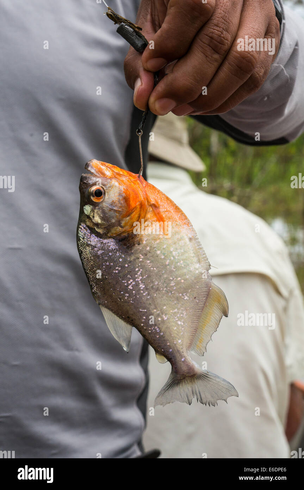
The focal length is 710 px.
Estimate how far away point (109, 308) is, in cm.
41.4
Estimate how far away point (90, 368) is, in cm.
55.3
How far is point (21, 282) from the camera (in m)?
0.52
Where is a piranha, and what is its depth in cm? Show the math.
Location: (151, 277)
Endpoints: (94, 159), (213, 404)
Apparent span = √((213 - 94)² + (404 - 159)²) = 272 px
Physical span ≈ 16.0 cm
Distance from the camera = focal length · physical span / apparent span = 710 · 16.0 / 272 = 41.8 cm
